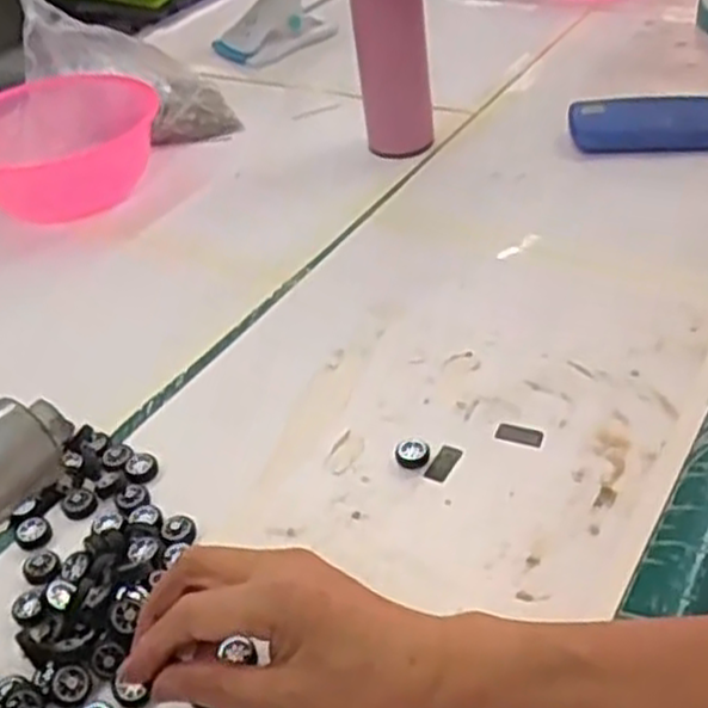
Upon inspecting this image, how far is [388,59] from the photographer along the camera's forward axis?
808mm

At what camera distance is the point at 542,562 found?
0.49m

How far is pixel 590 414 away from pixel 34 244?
523 mm

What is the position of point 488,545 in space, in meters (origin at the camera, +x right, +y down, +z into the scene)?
(0.072, 0.102, 0.496)

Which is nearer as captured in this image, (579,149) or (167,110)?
(579,149)

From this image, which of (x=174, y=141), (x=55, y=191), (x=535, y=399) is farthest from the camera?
(x=174, y=141)

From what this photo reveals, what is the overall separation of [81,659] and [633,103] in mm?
655

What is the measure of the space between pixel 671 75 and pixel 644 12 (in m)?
0.15

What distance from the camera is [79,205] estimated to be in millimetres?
863

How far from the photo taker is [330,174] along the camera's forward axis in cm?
85.1

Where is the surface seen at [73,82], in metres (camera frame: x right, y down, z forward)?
(-0.275, -0.265, 0.904)

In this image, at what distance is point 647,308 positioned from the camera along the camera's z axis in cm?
63.3

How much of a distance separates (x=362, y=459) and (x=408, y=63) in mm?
414

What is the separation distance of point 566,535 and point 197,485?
0.21 metres

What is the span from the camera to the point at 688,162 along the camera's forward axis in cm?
79.5

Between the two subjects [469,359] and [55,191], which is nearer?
[469,359]

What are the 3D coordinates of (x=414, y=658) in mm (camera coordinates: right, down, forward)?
(26, 128, 393)

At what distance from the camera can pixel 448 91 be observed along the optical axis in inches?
53.87

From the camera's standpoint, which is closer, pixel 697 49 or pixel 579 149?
pixel 579 149

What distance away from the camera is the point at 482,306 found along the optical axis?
661 mm

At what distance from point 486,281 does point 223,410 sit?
0.757 feet

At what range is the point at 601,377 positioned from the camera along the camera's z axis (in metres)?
0.59

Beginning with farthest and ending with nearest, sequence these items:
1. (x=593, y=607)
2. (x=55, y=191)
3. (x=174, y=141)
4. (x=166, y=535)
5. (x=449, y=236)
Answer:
(x=174, y=141)
(x=55, y=191)
(x=449, y=236)
(x=166, y=535)
(x=593, y=607)
